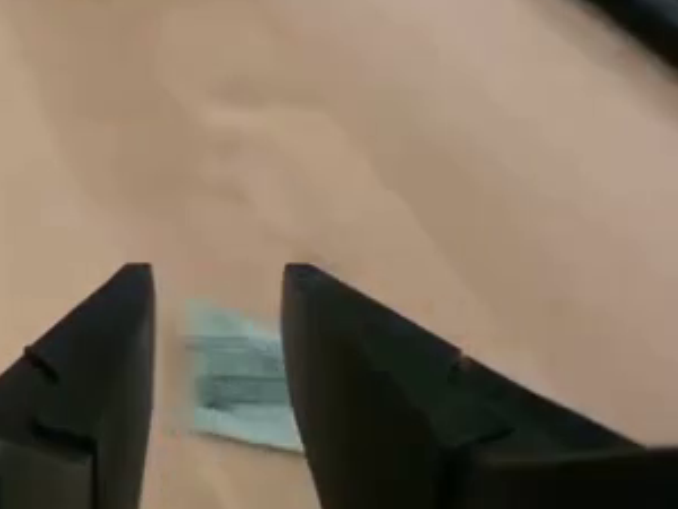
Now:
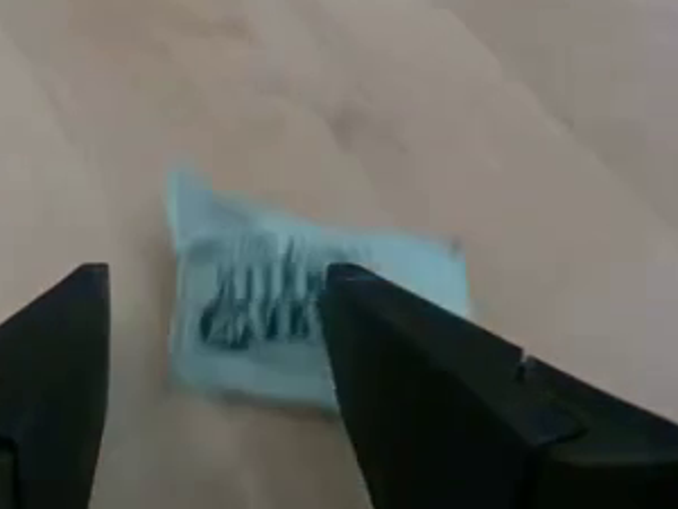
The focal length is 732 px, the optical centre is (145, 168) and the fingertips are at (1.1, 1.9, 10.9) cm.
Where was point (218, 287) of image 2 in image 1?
[220, 370]
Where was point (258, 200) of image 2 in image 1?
[246, 315]
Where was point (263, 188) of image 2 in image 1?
[250, 306]
